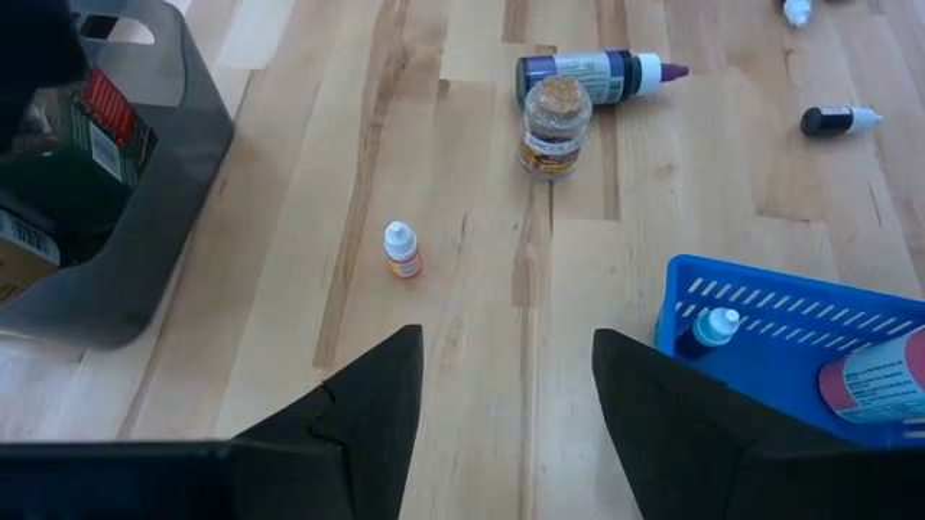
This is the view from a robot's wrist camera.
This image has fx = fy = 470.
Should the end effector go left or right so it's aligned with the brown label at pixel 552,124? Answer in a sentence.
From the hand's current position, the brown label at pixel 552,124 is to the right.
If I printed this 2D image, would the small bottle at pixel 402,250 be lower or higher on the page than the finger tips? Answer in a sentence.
In the 2D image, the small bottle at pixel 402,250 appears higher than the finger tips.
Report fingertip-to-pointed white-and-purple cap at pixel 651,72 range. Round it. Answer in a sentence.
The gap between the jaw tips and the pointed white-and-purple cap at pixel 651,72 is about 0.28 m.
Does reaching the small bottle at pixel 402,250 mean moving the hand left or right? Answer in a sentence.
From the hand's current position, the small bottle at pixel 402,250 is to the left.
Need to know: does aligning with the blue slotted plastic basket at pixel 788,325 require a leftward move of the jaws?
No.
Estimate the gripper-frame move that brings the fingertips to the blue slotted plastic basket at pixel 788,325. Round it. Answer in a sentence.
Measured from the fingertips in gripper coordinates, the blue slotted plastic basket at pixel 788,325 lies 0.16 m to the right, 0.06 m down and 0.12 m forward.
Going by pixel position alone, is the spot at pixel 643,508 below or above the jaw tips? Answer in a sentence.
In the photo, the spot at pixel 643,508 is below the jaw tips.
